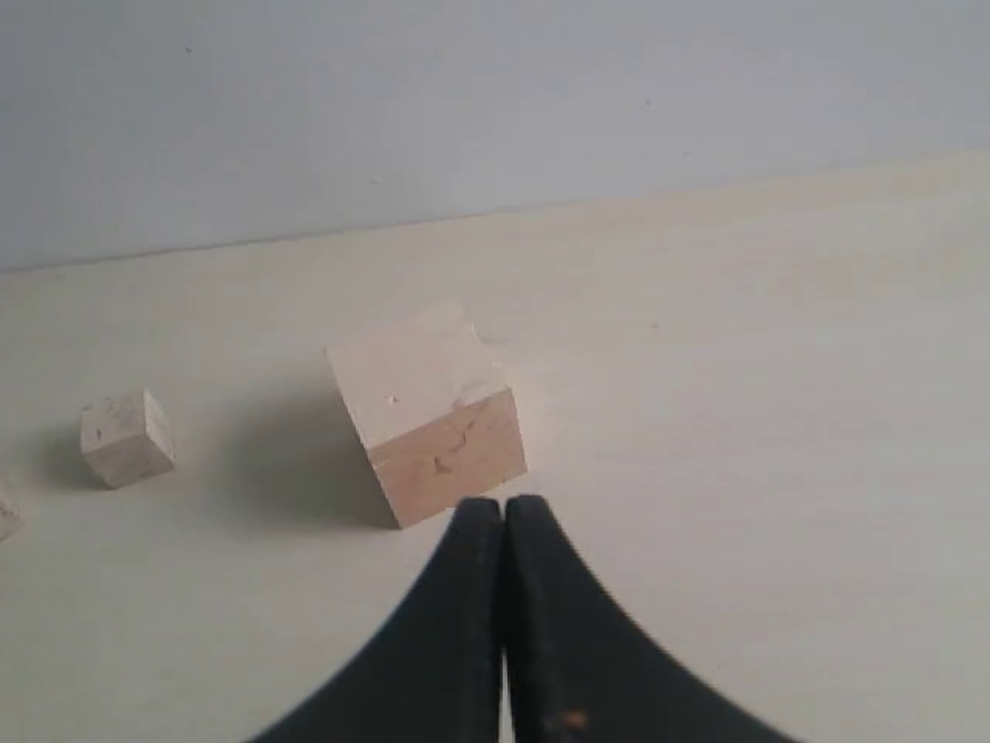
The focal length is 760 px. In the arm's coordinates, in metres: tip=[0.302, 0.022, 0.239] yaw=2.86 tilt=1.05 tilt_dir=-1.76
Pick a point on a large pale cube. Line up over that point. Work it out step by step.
Large pale cube: at (426, 409)
Where the gripper would land: below the image
Gap right in the image ≈ -0.061 m
Gap up in the image ≈ 0.167 m
Image right, in the arm's axes = (cos(yaw), sin(yaw)) = (cos(2.86), sin(2.86)) = (-0.961, 0.278)
Image up, in the arm's axes = (-sin(yaw), cos(yaw)) = (-0.278, -0.961)
Move = gap right * image right + gap up * image up = -0.061 * (-0.961, 0.278) + 0.167 * (-0.278, -0.961) = (0.012, -0.177) m
Target = tip + move = (0.302, 0.022) + (0.012, -0.177) = (0.314, -0.155) m
Length of the move = sqrt(0.012^2 + (-0.177)^2) = 0.177 m
Already lined up (within 0.02 m)? 0.177 >= 0.02, so no
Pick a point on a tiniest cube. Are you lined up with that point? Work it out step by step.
Tiniest cube: at (129, 438)
Where the gripper would land: below the image
Gap right in the image ≈ -0.250 m
Gap up in the image ≈ 0.193 m
Image right, in the arm's axes = (cos(yaw), sin(yaw)) = (cos(2.86), sin(2.86)) = (-0.961, 0.278)
Image up, in the arm's axes = (-sin(yaw), cos(yaw)) = (-0.278, -0.961)
Move = gap right * image right + gap up * image up = -0.250 * (-0.961, 0.278) + 0.193 * (-0.278, -0.961) = (0.187, -0.255) m
Target = tip + move = (0.302, 0.022) + (0.187, -0.255) = (0.489, -0.233) m
Length of the move = sqrt(0.187^2 + (-0.255)^2) = 0.316 m
Lined up (within 0.02 m)? 0.316 >= 0.02, so no
